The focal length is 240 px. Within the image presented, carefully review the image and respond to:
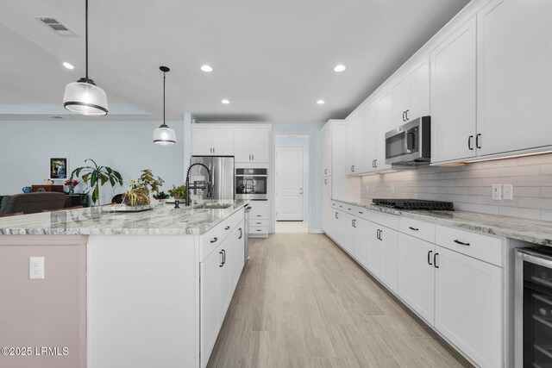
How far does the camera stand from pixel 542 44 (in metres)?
1.26

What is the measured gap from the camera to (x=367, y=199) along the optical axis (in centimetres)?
423

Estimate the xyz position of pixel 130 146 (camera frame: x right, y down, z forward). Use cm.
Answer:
(-366, -96, 602)

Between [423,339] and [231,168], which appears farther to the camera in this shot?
[231,168]

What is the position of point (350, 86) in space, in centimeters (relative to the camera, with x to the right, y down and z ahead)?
(117, -153, 376)

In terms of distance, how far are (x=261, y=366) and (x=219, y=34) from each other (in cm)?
291

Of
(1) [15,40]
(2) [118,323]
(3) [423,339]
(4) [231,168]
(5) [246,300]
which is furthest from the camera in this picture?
(4) [231,168]

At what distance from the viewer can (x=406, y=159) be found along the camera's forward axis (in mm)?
2385

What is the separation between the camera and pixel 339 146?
4.64 metres

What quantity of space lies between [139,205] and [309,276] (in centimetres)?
207

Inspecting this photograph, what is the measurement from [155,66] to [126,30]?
75cm

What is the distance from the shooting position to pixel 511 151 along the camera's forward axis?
145cm

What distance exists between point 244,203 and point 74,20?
2472 millimetres

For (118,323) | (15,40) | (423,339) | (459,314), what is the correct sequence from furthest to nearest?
1. (15,40)
2. (423,339)
3. (459,314)
4. (118,323)

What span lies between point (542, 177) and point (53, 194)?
536 cm

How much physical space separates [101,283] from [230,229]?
3.39 feet

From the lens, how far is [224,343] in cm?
170

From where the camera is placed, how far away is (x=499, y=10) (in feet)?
4.89

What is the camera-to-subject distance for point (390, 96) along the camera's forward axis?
2.88 meters

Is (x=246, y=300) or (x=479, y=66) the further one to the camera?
(x=246, y=300)

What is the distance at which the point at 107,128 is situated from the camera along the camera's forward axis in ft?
19.6

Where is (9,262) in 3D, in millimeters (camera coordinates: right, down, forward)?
(-1377, 405, 1230)

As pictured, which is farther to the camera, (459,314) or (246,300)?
(246,300)
